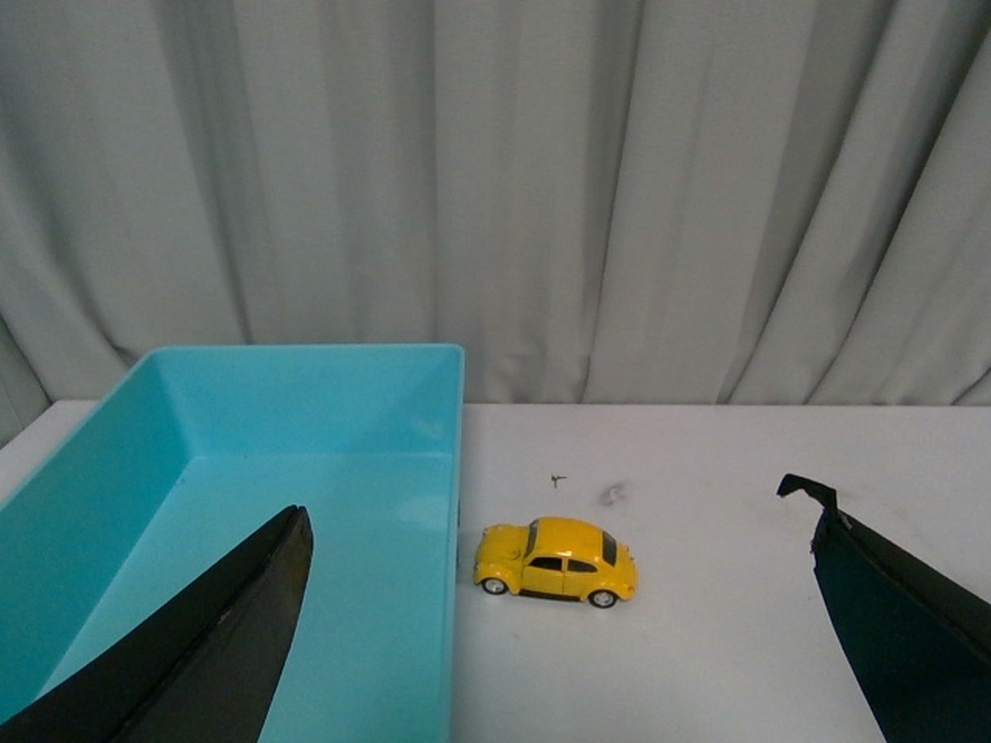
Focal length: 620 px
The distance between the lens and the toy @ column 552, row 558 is 386 mm.
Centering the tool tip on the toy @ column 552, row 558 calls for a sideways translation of 27 mm right.
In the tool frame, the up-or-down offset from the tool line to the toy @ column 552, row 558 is 220 mm down.
